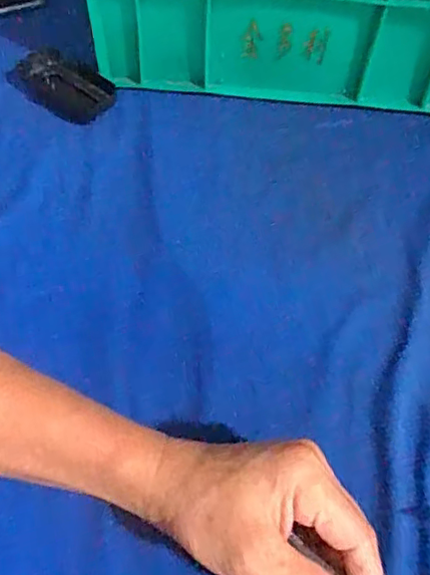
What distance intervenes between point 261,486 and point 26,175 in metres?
0.353

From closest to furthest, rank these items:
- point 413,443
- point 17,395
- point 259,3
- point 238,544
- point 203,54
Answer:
point 238,544 < point 17,395 < point 413,443 < point 259,3 < point 203,54

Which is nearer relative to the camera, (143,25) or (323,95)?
(143,25)

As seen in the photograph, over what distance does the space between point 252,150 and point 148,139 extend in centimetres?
10.2

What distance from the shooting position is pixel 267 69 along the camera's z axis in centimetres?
55.5

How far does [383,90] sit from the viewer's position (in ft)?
1.828

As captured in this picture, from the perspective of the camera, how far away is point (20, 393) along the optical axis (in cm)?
32.2

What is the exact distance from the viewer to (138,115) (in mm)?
543

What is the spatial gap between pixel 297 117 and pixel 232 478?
38.7 cm

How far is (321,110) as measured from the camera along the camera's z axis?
0.570 metres

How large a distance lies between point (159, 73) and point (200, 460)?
40.6 cm

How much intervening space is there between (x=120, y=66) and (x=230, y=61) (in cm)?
11.3

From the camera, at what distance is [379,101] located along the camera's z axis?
56.7 cm

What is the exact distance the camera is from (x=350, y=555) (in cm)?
29.1

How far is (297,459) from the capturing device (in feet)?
0.983

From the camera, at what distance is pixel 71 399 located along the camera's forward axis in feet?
1.099

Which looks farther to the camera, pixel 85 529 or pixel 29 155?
pixel 29 155

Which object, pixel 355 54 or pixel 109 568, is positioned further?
pixel 355 54

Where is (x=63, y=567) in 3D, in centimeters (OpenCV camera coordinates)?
(-8.8, 16.0, 34.3)

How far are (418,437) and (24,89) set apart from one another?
48.2 cm

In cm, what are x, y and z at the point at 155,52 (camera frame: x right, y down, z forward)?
(-6.0, -23.8, 54.5)

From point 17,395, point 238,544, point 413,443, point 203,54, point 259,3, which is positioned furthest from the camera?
point 203,54

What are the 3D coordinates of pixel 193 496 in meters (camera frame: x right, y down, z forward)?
(-0.011, 0.107, 0.306)
